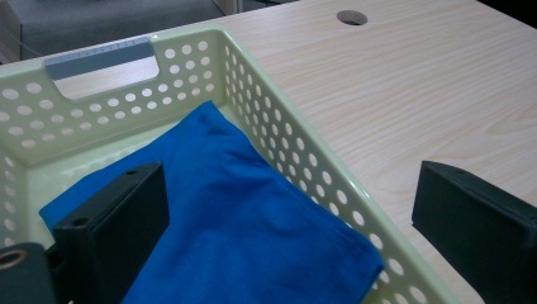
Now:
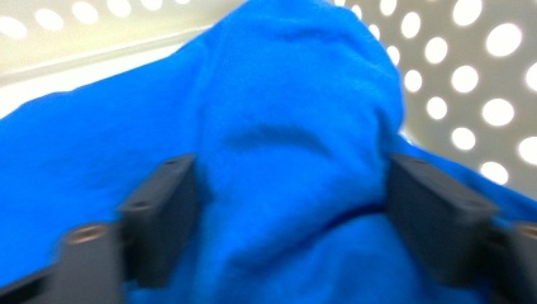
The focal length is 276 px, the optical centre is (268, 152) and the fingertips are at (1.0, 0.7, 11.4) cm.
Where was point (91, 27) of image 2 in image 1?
[105, 125]
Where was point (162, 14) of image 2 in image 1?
[142, 114]
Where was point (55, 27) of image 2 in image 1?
[87, 128]
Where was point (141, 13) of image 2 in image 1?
[129, 116]
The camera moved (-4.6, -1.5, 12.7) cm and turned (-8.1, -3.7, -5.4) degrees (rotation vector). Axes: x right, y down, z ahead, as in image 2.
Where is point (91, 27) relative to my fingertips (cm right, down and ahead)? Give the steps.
Match in image 1: (105, 125)
Lens distortion: small
Corrected for the turn = (105, 125) rotated by (8.1, 3.7, 5.4) degrees = (129, 72)
Shift in y = 72 − 27 = 45 px
Pixels from centre = 72 − 152 = -80 px
Depth = (focal length × move down − pixels from centre × move ahead) / shift = (276 × (-1.5) − (-80) × 12.7) / 45 = (-414 − (-1016)) / 45 = 602 / 45 = 13.4 cm
Right of the camera ≈ -8.7 cm
Down from the camera ≈ -6.2 cm
Offset = (right, down, depth) − fingertips = (-8.7, -6.2, 13.4) − (1.0, 0.7, 11.4) = (-9.7, -6.9, 2.0) cm
Is that point where the fingertips would close? no
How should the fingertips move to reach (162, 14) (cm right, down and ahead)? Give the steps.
Match in image 1: (142, 114)
Lens distortion: small
Corrected for the turn = (142, 114) rotated by (8.1, 3.7, 5.4) degrees = (165, 64)
Shift in y = 64 − 14 = 50 px
Pixels from centre = 64 − 152 = -88 px
Depth = (focal length × move down − pixels from centre × move ahead) / shift = (276 × (-1.5) − (-88) × 12.7) / 50 = (-414 − (-1117.6)) / 50 = 703.6 / 50 = 14.1 cm
Right of the camera = (x − centre x) × depth / focal length = (162 − 268) × 14.1 / 276 = -5.4 cm
Down from the camera = (y − centre y) × depth / focal length = (14 − 152) × 14.1 / 276 = -7.0 cm
Offset = (right, down, depth) − fingertips = (-5.4, -7.0, 14.1) − (1.0, 0.7, 11.4) = (-6.4, -7.7, 2.7) cm
Is that point where the fingertips would close? no
